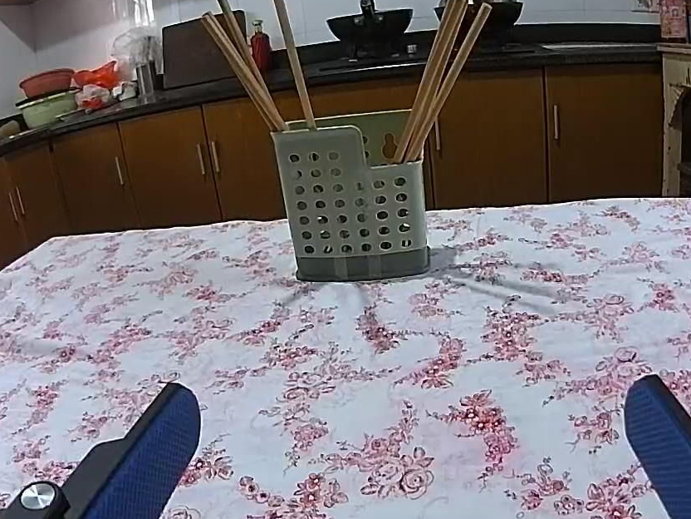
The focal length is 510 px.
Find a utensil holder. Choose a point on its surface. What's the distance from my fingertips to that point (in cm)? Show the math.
Where the fingertips would meet: pixel (417, 378), depth ≈ 12.9 cm
Utensil holder: pixel (356, 212), depth ≈ 45.8 cm
Ahead = object depth − fingertip depth = 45.8 − 12.9 = 32.9 cm
Right of the fingertips ≈ -5.2 cm
Down from the fingertips ≈ -5.8 cm
Distance = √(ahead² + right² + down²) = √(32.9² + (-5.2)² + (-5.8)²) = 33.8 cm
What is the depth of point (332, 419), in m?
0.30
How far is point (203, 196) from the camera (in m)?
1.76
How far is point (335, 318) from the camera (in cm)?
41.8
